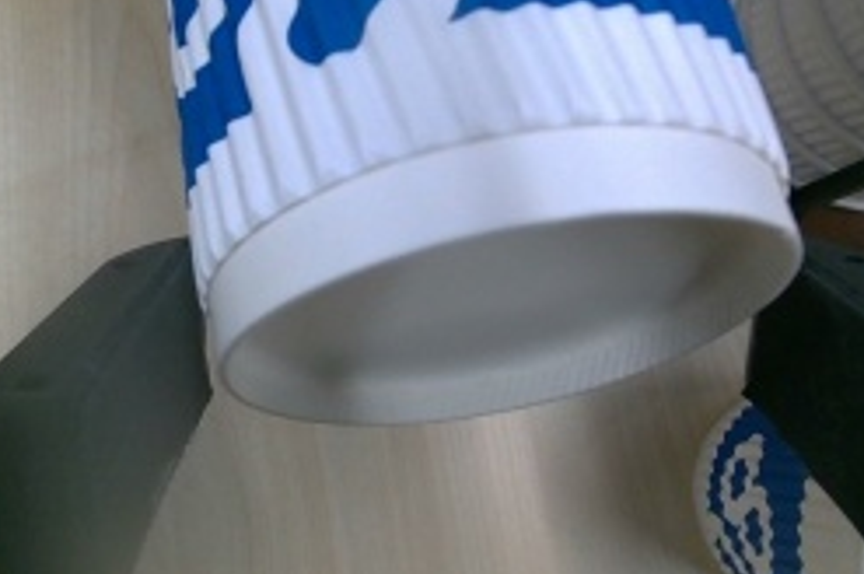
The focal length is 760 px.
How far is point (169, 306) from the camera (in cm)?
8.1
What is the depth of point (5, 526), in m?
0.067
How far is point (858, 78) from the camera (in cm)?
15.6
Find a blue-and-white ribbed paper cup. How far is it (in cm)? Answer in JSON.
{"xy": [487, 176], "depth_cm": 5.6}
